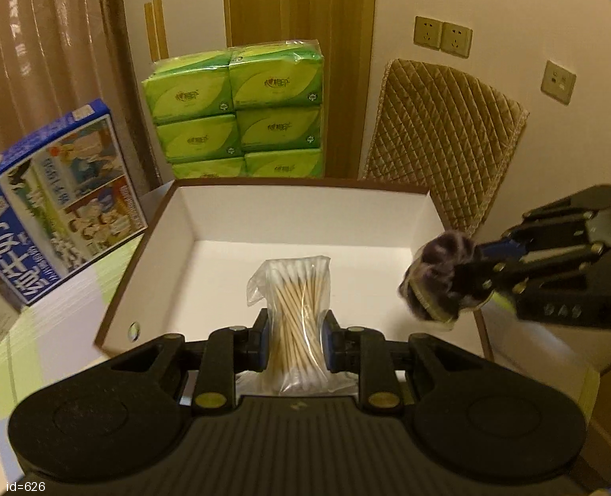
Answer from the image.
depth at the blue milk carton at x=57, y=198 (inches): 12.1
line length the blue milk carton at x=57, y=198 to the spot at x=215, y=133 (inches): 10.5
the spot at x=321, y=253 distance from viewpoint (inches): 16.5
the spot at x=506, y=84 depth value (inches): 21.3
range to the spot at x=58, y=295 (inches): 13.9
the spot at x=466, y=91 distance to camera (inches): 24.2
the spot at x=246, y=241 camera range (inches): 16.9
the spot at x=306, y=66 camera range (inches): 13.9
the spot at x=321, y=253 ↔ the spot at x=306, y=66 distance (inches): 10.5
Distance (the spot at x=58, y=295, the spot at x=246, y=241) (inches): 13.2
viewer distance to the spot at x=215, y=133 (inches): 16.9
